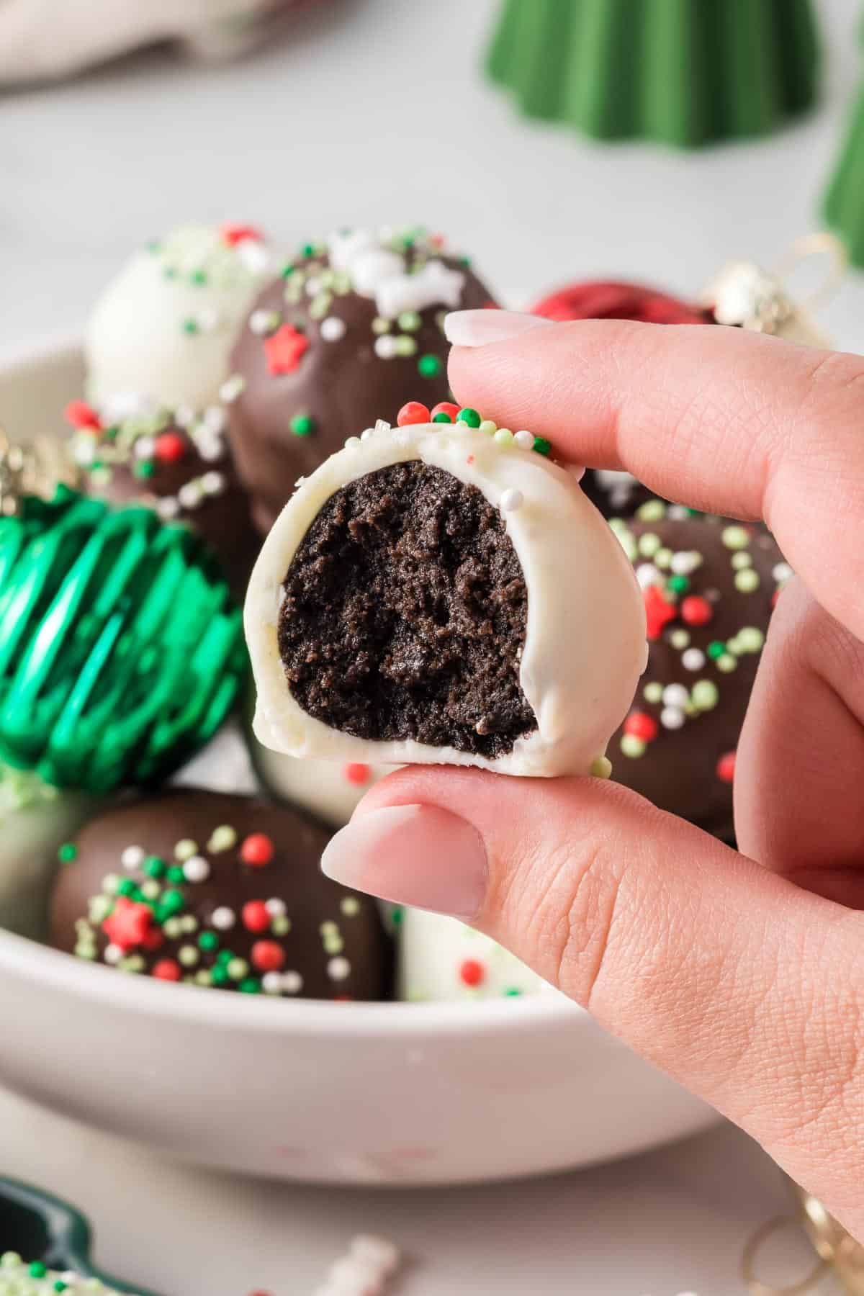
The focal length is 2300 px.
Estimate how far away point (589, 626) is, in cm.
18.8
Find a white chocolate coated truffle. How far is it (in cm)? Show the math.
Pixel: (556, 582)
Edge pixels: (257, 563), (641, 636)
Size in the image = √((641 - 257)² + (636 - 563)²) = 391 px
Real size ≈ 3.2 cm
Depth = focal length × real size / size in the image = 2300 × 3.2 / 391 = 18.8 cm
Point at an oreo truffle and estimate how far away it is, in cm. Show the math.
Pixel: (443, 605)
Edge pixels: (253, 578), (641, 636)
Size in the image = √((641 - 253)² + (636 - 578)²) = 392 px
Real size ≈ 3.3 cm
Depth = focal length × real size / size in the image = 2300 × 3.3 / 392 = 19.4 cm
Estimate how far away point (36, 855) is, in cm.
26.2
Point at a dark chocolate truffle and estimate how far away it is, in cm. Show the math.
Pixel: (217, 901)
Edge pixels: (61, 857), (387, 942)
Size in the image = √((387 - 61)² + (942 - 857)²) = 337 px
Real size ≈ 3.6 cm
Depth = focal length × real size / size in the image = 2300 × 3.6 / 337 = 24.6 cm
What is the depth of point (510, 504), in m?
0.19
